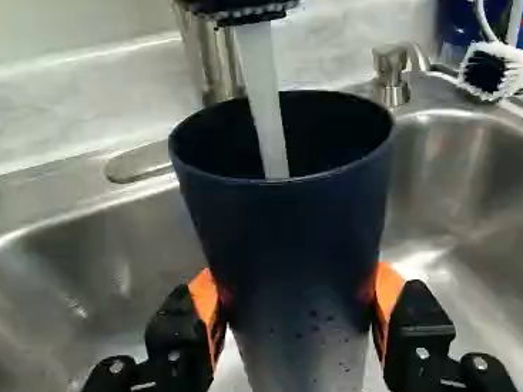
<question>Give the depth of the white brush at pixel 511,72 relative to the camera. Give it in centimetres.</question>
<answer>33.2 centimetres.</answer>
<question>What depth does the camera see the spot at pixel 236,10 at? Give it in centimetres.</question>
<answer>11.0 centimetres.</answer>
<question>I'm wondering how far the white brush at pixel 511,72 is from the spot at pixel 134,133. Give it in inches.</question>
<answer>16.4 inches.</answer>
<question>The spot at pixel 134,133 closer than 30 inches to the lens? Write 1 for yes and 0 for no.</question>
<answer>1</answer>
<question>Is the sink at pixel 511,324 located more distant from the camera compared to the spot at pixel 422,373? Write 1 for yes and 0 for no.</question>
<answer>1</answer>
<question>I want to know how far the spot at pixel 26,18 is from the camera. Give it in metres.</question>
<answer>0.352 metres.</answer>
